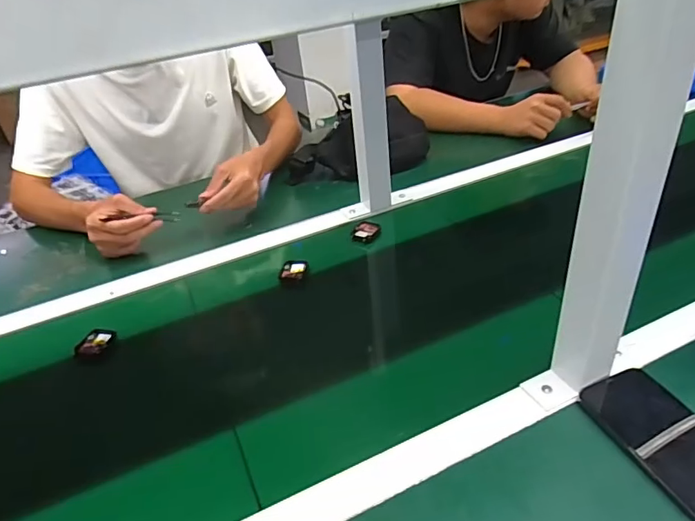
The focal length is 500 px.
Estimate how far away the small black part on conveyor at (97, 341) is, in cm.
62.5
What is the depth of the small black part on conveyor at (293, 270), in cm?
71.5
